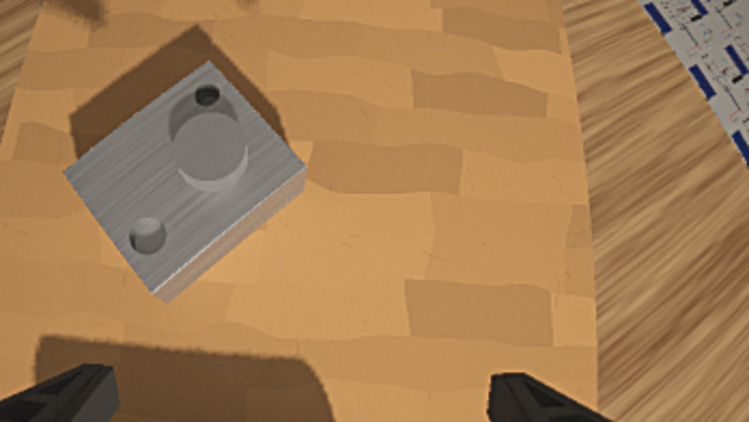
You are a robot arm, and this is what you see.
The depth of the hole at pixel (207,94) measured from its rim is 1.4 cm.
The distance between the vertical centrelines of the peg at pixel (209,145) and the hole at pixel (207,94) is 3.3 cm.
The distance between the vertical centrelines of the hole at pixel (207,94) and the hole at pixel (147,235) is 7.2 cm.
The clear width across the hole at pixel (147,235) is 1.7 cm.
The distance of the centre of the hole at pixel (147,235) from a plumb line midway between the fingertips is 8.8 cm.
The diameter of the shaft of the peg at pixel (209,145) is 3.2 cm.
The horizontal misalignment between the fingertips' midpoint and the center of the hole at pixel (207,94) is 13.7 cm.
